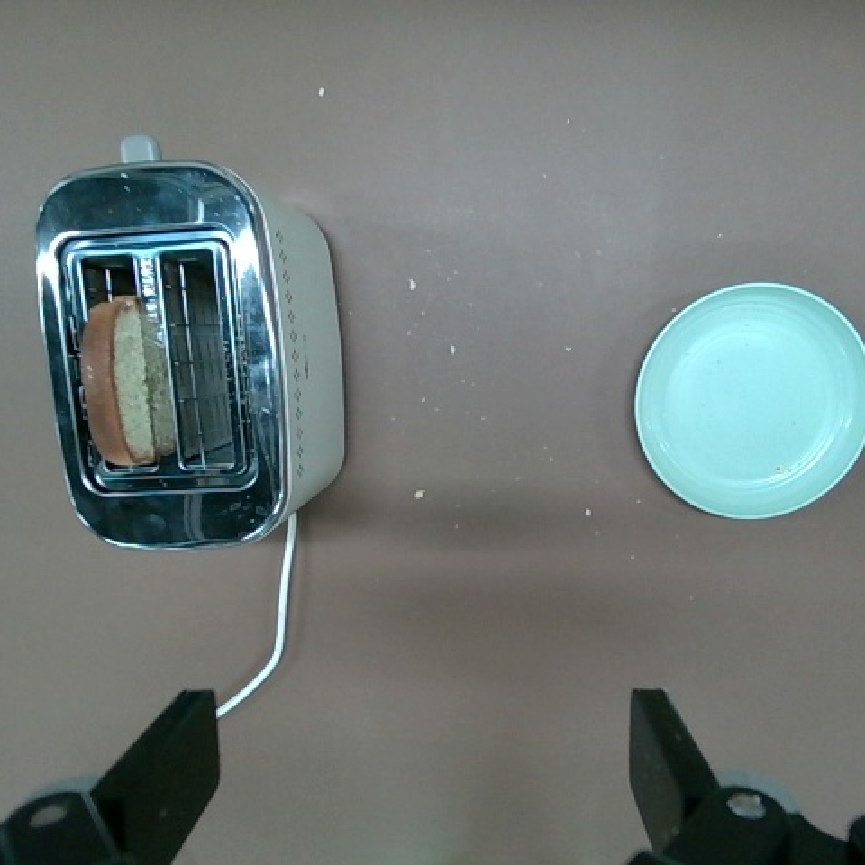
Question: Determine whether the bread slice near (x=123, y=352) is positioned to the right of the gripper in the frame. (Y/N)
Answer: N

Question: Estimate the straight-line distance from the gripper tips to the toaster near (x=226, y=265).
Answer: about 13.6 inches

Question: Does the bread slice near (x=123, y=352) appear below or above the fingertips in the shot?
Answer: above

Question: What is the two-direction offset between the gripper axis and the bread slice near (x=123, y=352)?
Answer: 7.8 inches to the left; 3.6 inches up

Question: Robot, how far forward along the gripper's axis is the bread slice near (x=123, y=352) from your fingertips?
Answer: about 10.1 inches

